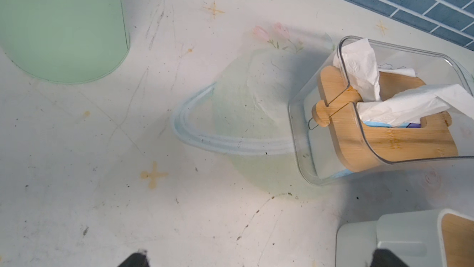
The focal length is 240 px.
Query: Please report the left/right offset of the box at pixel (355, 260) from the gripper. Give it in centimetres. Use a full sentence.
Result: The horizontal offset in the image from the tool tip to the box at pixel (355, 260) is 9.2 centimeters to the right.
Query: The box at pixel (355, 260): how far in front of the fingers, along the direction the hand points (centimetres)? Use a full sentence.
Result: Depth-wise, along the approach, the box at pixel (355, 260) lies in front of the fingers by 8.7 centimeters.
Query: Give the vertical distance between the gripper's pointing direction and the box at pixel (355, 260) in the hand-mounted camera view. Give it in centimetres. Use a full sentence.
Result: In the wrist view, the vertical jog that puts the tool tip in line with the box at pixel (355, 260) is 13.0 centimeters down.
